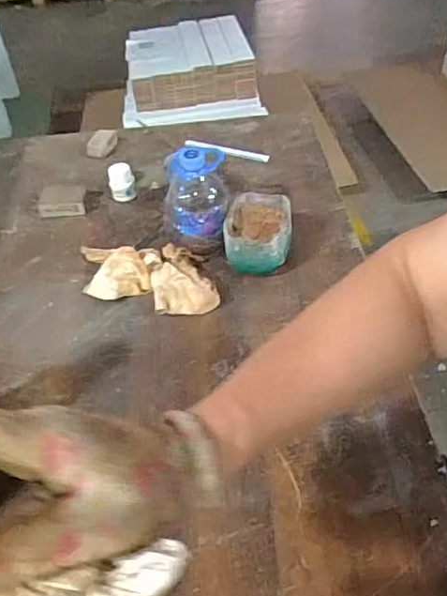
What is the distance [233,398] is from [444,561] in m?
0.276

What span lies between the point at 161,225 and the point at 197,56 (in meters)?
1.572

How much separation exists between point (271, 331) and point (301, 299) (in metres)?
0.062

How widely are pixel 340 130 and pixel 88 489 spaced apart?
2053 millimetres

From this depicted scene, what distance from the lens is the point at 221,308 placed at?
2.218 ft

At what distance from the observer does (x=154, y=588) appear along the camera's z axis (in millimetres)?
241

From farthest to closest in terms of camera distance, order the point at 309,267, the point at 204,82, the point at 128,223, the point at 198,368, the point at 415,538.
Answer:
the point at 204,82 > the point at 128,223 > the point at 309,267 > the point at 198,368 > the point at 415,538

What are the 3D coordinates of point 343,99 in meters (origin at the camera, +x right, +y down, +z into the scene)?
(0.535, -0.886, 2.396)

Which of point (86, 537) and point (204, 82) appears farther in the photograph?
point (204, 82)

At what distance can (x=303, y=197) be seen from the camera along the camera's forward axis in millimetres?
820

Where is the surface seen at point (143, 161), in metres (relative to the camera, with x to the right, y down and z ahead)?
(-0.141, -0.242, 0.976)

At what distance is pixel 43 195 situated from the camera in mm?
853

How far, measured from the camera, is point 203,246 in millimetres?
736

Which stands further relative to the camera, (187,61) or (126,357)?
(187,61)

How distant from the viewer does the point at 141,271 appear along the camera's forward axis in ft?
2.304

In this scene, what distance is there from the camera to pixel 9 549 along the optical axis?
0.717ft

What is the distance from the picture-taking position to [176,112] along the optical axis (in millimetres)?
2013

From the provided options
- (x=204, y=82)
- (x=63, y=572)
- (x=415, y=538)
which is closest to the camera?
(x=63, y=572)

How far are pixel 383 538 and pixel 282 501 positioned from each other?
0.093m

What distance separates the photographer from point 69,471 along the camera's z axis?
24.0 cm

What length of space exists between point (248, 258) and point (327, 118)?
1.804 metres

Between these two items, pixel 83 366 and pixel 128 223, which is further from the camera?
pixel 128 223

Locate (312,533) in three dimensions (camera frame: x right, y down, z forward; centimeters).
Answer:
(7.8, 20.6, 47.5)
